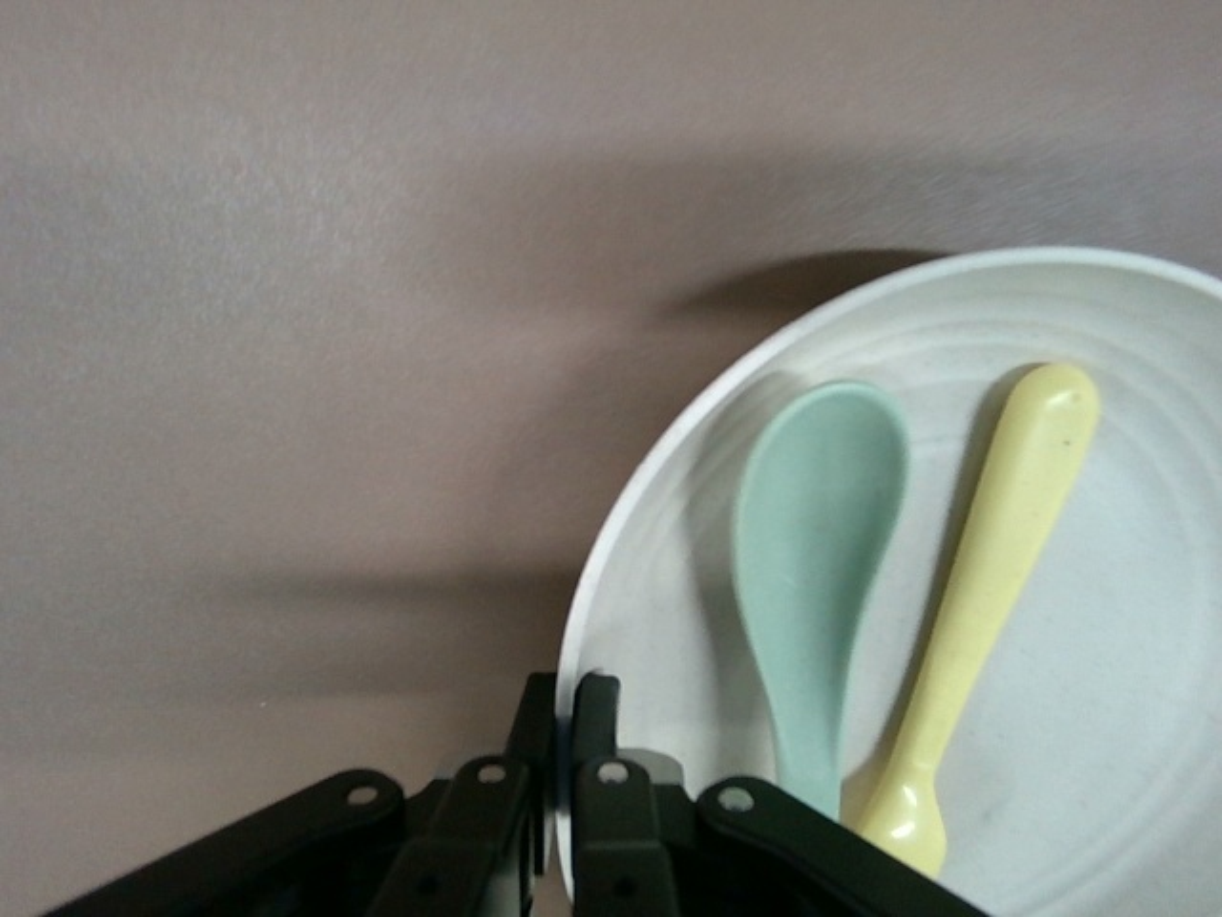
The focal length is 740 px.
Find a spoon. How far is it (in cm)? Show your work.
Pixel: (825, 472)
Edge pixels: (773, 727), (843, 382)
Size in pixels = √((843 - 773)² + (727 - 382)²) = 352 px
True size ≈ 8.7 cm
Depth = focal length × true size / size in pixels = 740 × 8.7 / 352 = 18.3 cm
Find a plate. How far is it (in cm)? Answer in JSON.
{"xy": [1079, 784], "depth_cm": 20.4}
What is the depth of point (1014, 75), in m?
0.151
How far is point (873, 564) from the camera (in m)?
0.176
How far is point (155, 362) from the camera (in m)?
0.158
